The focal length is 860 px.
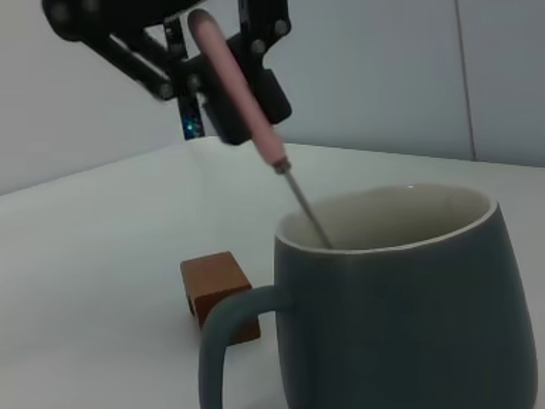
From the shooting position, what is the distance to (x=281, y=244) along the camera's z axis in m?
0.293

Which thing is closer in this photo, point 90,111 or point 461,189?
point 461,189

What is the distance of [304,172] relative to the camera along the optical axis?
763mm

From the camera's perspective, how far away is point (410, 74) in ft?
2.376

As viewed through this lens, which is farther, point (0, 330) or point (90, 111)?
point (90, 111)

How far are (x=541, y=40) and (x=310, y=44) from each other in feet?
0.836

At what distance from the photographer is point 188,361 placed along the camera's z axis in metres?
0.422

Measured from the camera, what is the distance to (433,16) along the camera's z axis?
26.91 inches

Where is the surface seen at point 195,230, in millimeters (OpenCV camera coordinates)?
(-58, 20, 642)

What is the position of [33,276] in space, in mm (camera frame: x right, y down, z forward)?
(-167, 50, 601)

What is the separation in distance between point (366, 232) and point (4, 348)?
24.6 centimetres

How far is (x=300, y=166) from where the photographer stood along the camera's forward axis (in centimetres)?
78.4

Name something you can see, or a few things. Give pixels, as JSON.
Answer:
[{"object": "pink spoon", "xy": [243, 108]}]

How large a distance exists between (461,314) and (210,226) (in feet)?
1.274

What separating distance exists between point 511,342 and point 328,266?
0.067m

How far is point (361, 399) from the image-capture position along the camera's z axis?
0.931 feet

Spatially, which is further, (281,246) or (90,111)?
(90,111)

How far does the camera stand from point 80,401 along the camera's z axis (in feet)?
1.317
